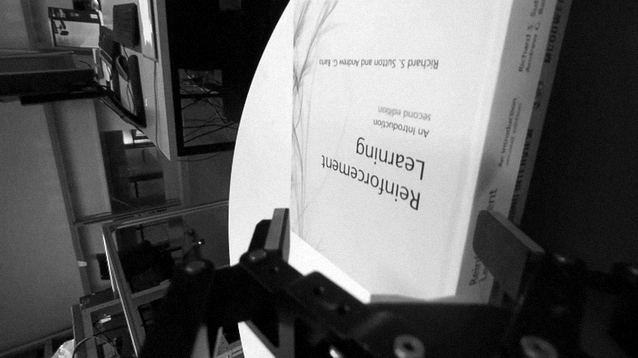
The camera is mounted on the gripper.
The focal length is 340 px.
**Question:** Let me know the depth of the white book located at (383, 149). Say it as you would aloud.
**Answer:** twenty-two centimetres

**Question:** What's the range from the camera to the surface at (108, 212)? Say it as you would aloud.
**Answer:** three hundred sixty-four centimetres

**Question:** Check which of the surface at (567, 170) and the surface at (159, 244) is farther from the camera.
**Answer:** the surface at (159, 244)

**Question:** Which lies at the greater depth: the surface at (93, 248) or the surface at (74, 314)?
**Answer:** the surface at (93, 248)

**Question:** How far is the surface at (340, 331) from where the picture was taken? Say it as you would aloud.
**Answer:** eight centimetres

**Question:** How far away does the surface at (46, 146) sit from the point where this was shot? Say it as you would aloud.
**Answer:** three hundred twenty-five centimetres

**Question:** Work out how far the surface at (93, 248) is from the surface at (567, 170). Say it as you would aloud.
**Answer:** four hundred twenty-eight centimetres

